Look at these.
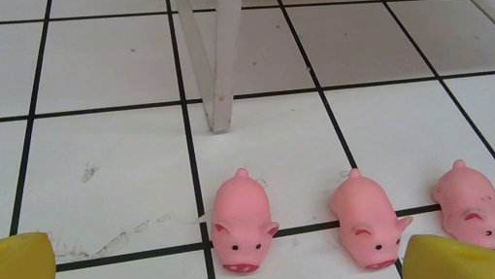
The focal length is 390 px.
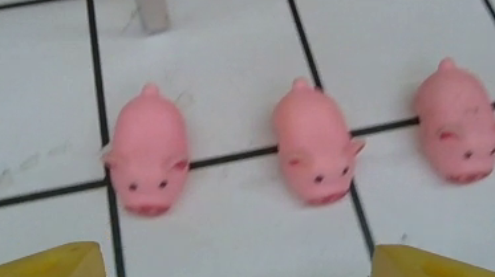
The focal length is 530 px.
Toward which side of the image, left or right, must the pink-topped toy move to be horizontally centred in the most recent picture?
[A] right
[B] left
[A]
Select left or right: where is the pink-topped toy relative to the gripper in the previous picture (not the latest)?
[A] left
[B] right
[B]
